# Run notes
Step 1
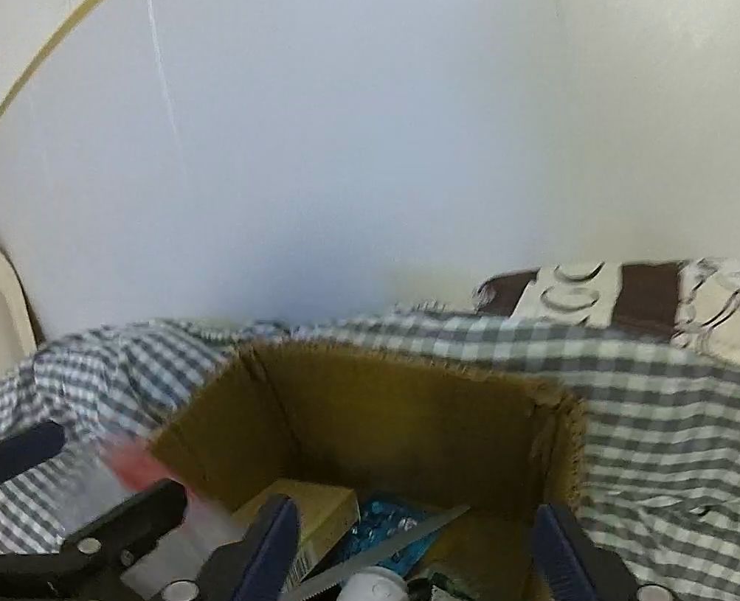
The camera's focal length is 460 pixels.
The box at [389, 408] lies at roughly 28 cm from the camera.
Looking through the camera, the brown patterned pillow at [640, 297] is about 22 cm away.
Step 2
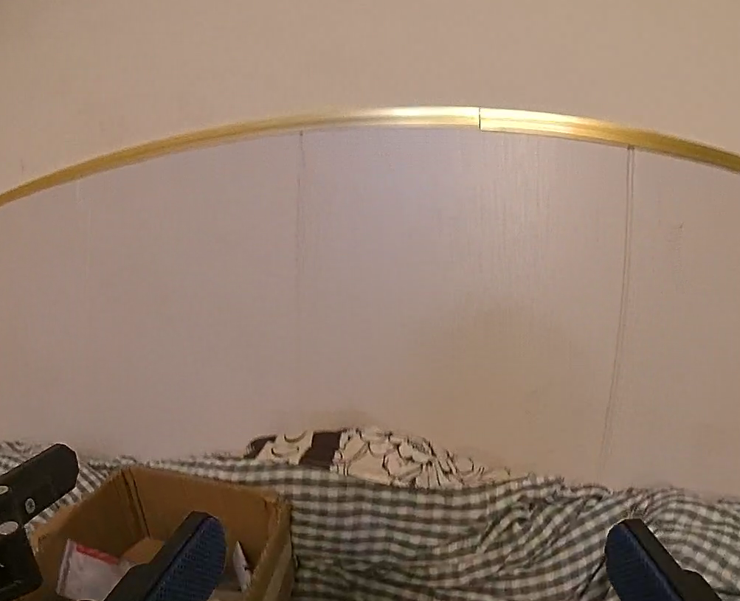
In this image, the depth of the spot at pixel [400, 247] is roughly 52 cm.
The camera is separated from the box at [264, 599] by 35 cm.
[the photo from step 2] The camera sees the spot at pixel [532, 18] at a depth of 45 cm.
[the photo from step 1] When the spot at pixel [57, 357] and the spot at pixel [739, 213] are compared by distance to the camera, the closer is the spot at pixel [739, 213].
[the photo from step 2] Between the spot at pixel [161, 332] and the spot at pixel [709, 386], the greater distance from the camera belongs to the spot at pixel [161, 332].
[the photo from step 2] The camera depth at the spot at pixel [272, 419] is 58 cm.
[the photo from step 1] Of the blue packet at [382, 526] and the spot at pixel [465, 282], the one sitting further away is the spot at pixel [465, 282].
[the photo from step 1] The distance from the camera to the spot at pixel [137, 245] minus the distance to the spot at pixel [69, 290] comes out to -19 cm.
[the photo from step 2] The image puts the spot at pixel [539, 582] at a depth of 41 cm.
